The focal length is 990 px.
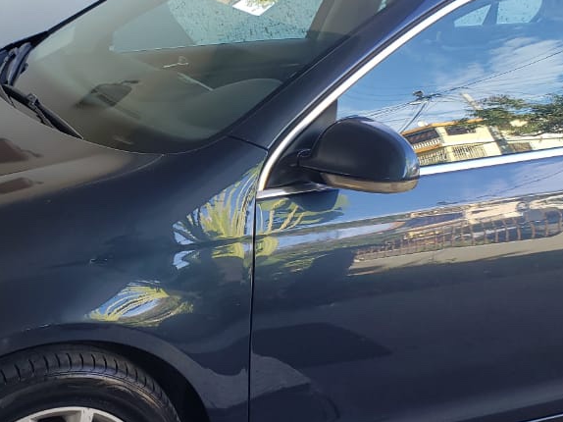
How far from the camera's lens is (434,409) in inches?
107

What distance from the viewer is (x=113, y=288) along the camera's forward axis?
2.17 m

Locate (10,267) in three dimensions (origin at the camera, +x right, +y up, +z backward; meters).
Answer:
(-0.59, -0.12, -2.09)

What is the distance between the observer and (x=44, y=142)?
2526 millimetres

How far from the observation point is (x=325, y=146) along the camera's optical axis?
91.7 inches

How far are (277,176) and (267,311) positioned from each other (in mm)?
323

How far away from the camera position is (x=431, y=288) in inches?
100

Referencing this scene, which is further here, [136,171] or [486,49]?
[486,49]

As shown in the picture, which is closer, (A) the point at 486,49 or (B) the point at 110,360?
(B) the point at 110,360

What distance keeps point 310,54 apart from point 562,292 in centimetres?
92

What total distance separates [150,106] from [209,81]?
183 millimetres

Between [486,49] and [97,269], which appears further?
[486,49]

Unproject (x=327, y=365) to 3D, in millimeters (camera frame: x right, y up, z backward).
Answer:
(110, -384, -2491)

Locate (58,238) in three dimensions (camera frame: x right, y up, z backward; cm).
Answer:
(-49, -6, -215)

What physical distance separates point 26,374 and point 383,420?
1007 millimetres

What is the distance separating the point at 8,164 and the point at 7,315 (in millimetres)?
479

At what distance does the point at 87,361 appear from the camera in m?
2.17

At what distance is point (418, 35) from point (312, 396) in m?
0.95

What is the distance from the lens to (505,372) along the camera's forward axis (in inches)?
109

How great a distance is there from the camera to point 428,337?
2.59 meters

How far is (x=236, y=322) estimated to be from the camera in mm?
2332
